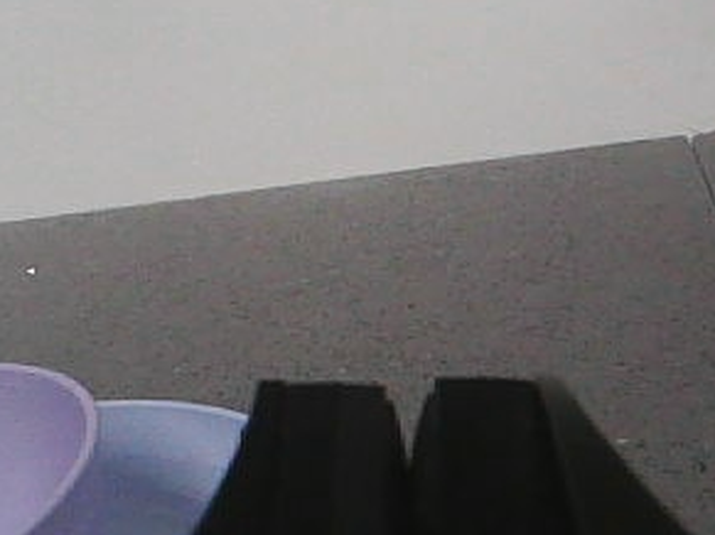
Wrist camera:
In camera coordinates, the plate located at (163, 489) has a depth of 14.3 in.
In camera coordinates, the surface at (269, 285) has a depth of 21.4 in.
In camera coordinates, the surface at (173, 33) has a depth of 25.8 in.
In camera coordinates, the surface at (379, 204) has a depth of 24.3 in.
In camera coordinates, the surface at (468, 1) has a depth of 24.6 in.
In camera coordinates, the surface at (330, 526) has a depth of 3.6 in.
